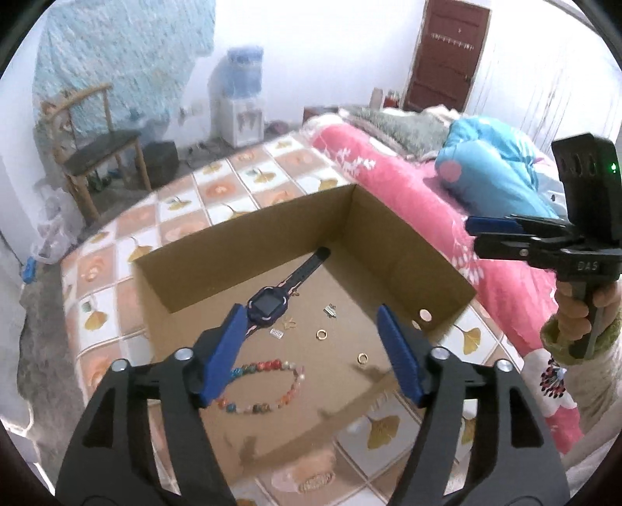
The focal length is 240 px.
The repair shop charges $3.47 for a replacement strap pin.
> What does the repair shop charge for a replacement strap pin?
$3.47
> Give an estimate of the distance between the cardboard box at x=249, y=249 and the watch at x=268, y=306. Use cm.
7.4
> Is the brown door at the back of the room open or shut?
Shut
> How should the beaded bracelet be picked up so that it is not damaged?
It should be gripped lightly and lifted without stretching, so that its string does not snap.
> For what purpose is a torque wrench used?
A torque wrench is used to tighten a bolt or nut to a specified torque.
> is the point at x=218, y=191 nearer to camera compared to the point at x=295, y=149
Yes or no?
yes
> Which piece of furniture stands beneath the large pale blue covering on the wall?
A wooden chair
